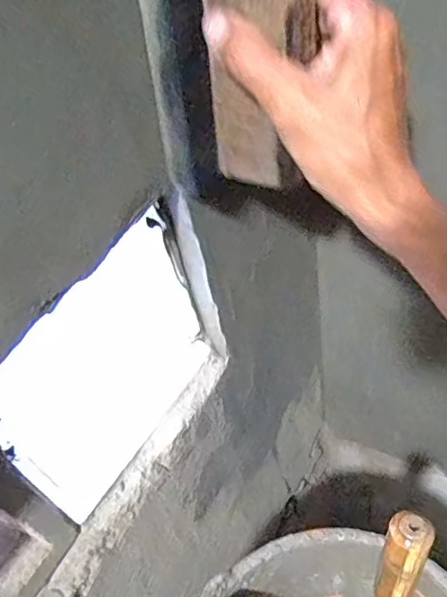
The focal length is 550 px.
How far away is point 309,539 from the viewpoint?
494 mm

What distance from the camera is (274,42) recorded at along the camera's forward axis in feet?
1.027

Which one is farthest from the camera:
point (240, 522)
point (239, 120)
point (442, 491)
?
point (442, 491)

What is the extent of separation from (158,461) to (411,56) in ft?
1.252

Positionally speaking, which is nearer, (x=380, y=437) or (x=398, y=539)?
(x=398, y=539)

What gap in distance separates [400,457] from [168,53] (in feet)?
2.305

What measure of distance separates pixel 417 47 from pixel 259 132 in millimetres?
165

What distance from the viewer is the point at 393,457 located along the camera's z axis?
33.18 inches

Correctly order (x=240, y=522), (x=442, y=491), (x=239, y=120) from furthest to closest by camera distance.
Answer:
(x=442, y=491) > (x=240, y=522) > (x=239, y=120)

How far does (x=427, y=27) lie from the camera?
0.415 metres

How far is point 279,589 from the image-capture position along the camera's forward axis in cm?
53.5

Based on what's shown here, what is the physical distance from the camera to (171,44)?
1.084 feet

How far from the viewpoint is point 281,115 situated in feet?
1.025

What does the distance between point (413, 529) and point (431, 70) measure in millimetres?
349

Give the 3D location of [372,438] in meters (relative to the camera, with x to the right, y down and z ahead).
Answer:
(0.234, 0.221, 0.823)

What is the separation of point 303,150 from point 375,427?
58.8 centimetres

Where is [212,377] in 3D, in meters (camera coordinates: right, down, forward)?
(-0.009, 0.075, 0.516)

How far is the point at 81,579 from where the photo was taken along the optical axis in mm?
423

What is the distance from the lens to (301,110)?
0.306 metres

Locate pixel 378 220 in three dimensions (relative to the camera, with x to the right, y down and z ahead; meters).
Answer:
(0.089, -0.044, 0.314)

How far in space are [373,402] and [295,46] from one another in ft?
1.850

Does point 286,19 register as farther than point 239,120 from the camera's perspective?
No

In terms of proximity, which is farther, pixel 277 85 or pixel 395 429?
pixel 395 429
